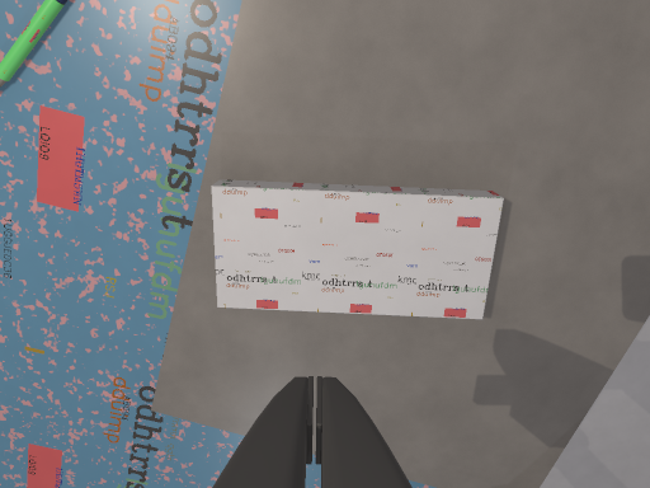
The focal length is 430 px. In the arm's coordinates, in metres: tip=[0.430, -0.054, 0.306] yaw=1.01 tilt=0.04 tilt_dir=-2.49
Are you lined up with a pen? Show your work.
Pen: pixel (29, 38)
Going straight down, the gripper lands at: (328, 215)
Gap right in the image ≈ -0.233 m
Gap up in the image ≈ 0.127 m
Image right, in the arm's axes = (cos(yaw), sin(yaw)) = (cos(1.01), sin(1.01)) = (0.532, 0.847)
Image up, in the arm's axes = (-sin(yaw), cos(yaw)) = (-0.847, 0.532)
Move = gap right × image right + gap up × image up = -0.233 × (0.532, 0.847) + 0.127 × (-0.847, 0.532) = (-0.232, -0.130) m
Goal = tip + move = (0.430, -0.054) + (-0.232, -0.130) = (0.198, -0.184) m
Length of the move = √((-0.232)² + (-0.130)²) = 0.266 m
Lined up (within 0.02 m)? 0.266 ≥ 0.02, so no
